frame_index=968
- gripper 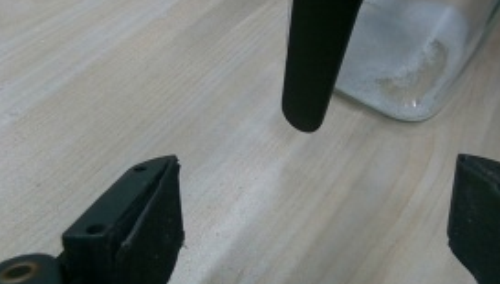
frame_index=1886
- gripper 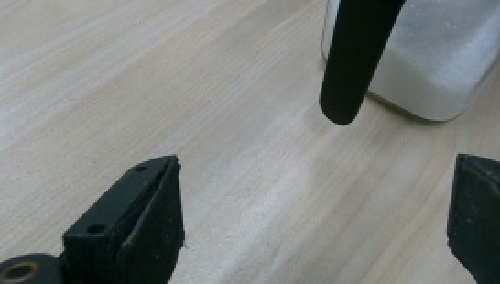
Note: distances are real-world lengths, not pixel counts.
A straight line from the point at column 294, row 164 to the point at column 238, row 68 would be 6 centimetres long.
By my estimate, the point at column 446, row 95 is 15 centimetres from the camera.
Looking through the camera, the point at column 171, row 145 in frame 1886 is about 16 centimetres away.
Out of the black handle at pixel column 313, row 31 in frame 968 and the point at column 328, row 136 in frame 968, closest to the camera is the black handle at pixel column 313, row 31 in frame 968.
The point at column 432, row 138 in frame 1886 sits 16 centimetres from the camera.
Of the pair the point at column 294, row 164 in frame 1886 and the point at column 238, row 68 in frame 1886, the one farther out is the point at column 238, row 68 in frame 1886.
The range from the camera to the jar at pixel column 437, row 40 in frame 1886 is 14 centimetres.
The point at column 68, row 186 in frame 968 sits 15 centimetres from the camera.
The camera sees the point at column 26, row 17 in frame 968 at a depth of 20 centimetres.
